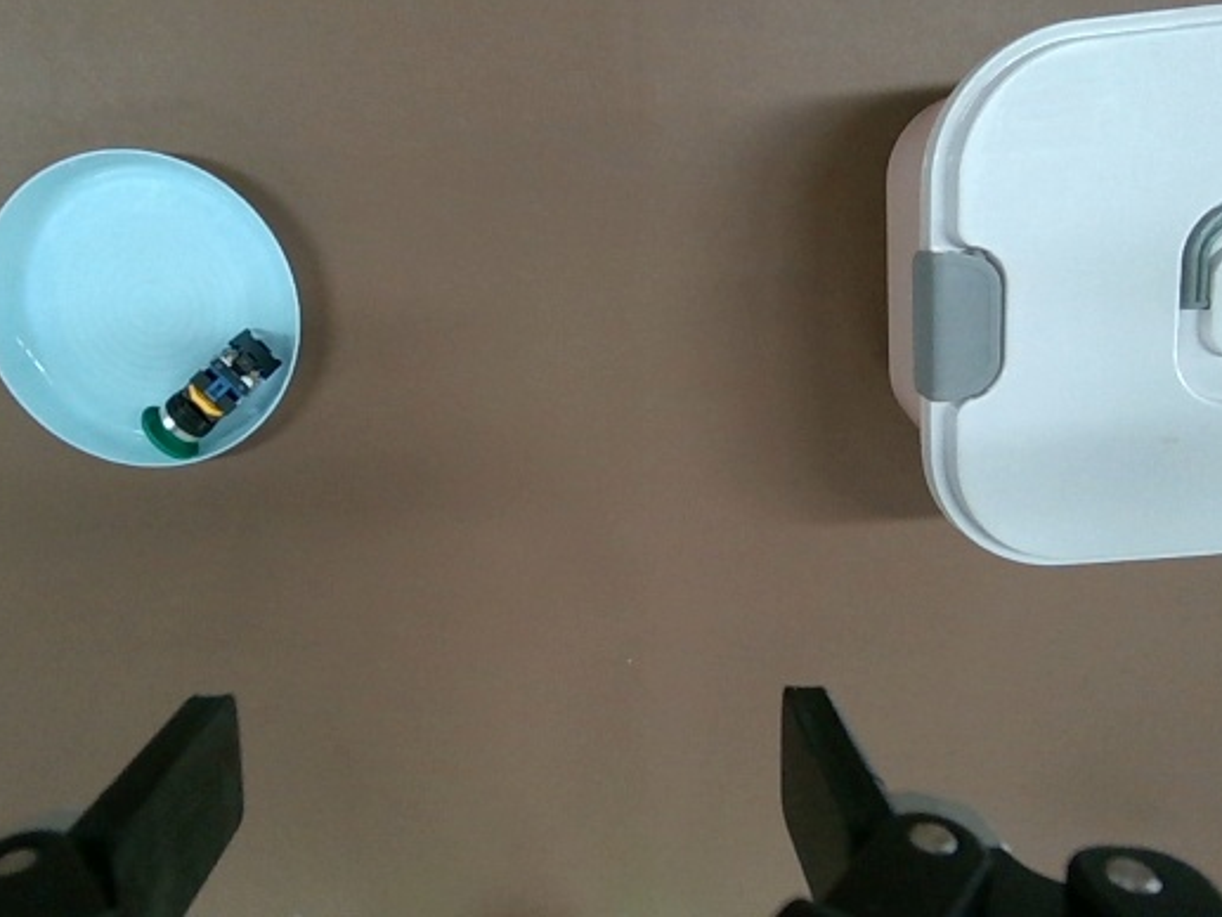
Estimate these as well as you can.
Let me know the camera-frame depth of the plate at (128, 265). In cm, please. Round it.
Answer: 53 cm.
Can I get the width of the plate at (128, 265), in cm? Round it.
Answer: 19 cm.
